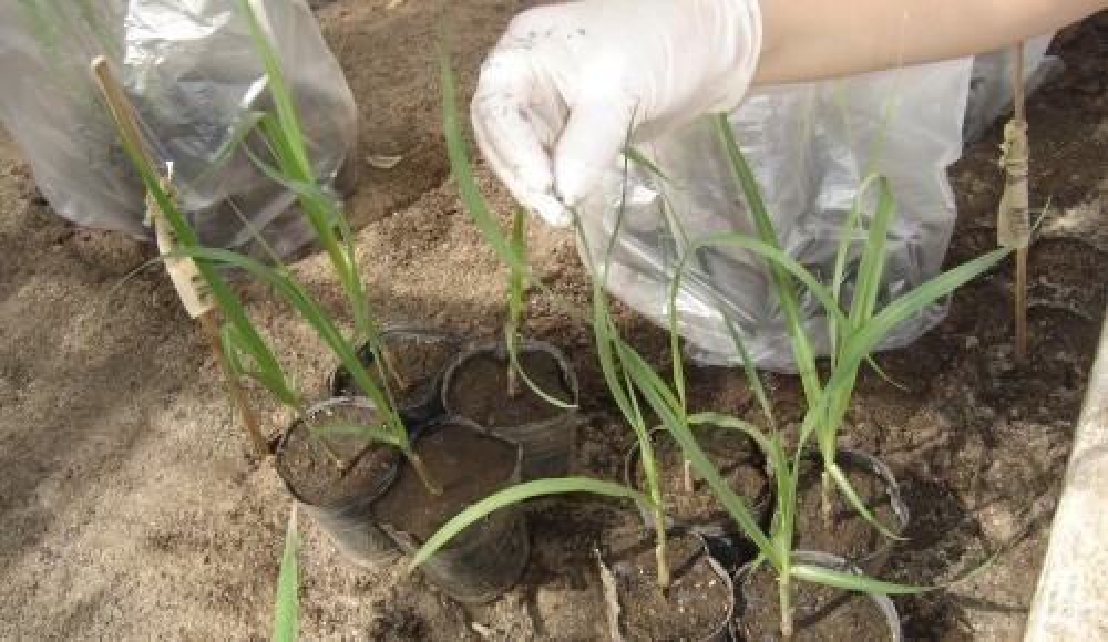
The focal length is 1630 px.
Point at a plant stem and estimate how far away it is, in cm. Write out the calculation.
Pixel: (661, 552)
Edge pixels: (657, 510), (663, 592)
Apparent size = √((663 - 657)² + (592 - 510)²) = 82 px
Real size ≈ 4.5 cm
Depth = focal length · real size / apparent size = 1630 · 4.5 / 82 = 89.5 cm
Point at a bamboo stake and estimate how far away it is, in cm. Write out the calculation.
Pixel: (167, 242)
Edge pixels: (100, 56), (260, 459)
Apparent size = √((260 - 100)² + (459 - 56)²) = 434 px
Real size ≈ 25.6 cm
Depth = focal length · real size / apparent size = 1630 · 25.6 / 434 = 96.1 cm
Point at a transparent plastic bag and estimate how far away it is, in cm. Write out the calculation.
Pixel: (796, 195)
Edge pixels: (606, 284), (960, 129)
Apparent size = √((960 - 606)² + (284 - 129)²) = 386 px
Real size ≈ 25.2 cm
Depth = focal length · real size / apparent size = 1630 · 25.2 / 386 = 106.4 cm
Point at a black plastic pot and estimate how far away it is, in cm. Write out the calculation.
Pixel: (426, 512)
Edge pixels: (439, 419), (479, 601)
Apparent size = √((479 - 439)² + (601 - 419)²) = 186 px
Real size ≈ 11.0 cm
Depth = focal length · real size / apparent size = 1630 · 11.0 / 186 = 96.4 cm
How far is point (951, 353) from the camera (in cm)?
105.7
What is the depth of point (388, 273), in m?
1.19
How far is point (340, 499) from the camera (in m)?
0.96
